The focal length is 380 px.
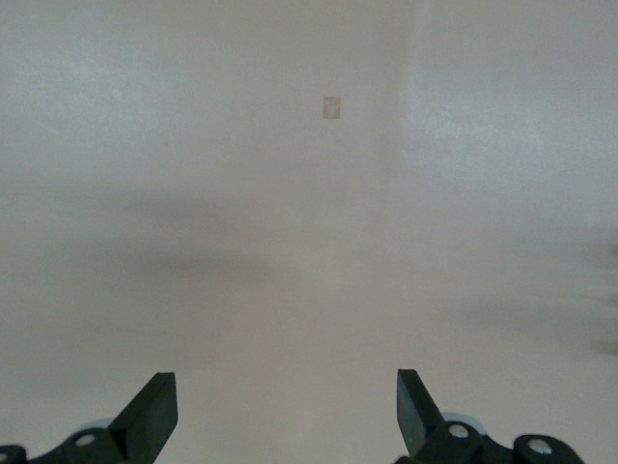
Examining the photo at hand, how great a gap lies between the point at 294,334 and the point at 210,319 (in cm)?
13.3

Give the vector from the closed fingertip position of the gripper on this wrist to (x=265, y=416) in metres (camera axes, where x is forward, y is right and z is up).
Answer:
(0.438, -0.066, -0.229)

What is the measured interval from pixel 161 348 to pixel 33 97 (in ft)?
1.333

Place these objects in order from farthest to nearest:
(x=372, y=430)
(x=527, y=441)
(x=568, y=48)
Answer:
(x=372, y=430) > (x=568, y=48) > (x=527, y=441)

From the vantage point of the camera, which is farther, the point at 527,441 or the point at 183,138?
the point at 183,138

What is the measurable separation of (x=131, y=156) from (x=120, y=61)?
0.415 feet

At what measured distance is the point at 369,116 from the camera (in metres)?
0.508

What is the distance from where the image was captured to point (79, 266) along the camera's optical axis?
0.564 metres

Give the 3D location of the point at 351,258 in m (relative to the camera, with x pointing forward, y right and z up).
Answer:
(0.547, 0.058, -0.033)

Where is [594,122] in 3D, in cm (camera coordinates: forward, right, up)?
(49.9, 38.0, 15.3)

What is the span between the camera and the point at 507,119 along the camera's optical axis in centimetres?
50.2

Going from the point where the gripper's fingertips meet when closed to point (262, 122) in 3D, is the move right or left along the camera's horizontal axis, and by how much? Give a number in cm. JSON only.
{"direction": "left", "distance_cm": 5.8}

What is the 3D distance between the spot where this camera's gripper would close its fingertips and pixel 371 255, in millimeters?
395

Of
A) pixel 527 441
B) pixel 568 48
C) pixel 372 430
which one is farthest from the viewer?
pixel 372 430

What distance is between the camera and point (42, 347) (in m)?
0.592

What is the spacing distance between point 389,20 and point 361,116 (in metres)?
0.125

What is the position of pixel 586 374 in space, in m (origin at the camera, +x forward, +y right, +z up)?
(0.569, 0.422, -0.212)

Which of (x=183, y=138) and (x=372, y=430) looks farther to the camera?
(x=372, y=430)

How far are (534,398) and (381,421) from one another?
241mm

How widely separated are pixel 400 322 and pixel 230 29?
1.561 feet

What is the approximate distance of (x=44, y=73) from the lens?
20.14 inches

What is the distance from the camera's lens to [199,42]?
1.631 feet

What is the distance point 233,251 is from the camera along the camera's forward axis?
1.809 ft

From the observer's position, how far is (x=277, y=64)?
49.9 cm

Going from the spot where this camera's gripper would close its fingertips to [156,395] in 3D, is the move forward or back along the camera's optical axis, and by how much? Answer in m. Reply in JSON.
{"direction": "back", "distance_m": 0.033}

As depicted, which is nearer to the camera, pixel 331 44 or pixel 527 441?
pixel 527 441

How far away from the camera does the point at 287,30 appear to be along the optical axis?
0.491 m
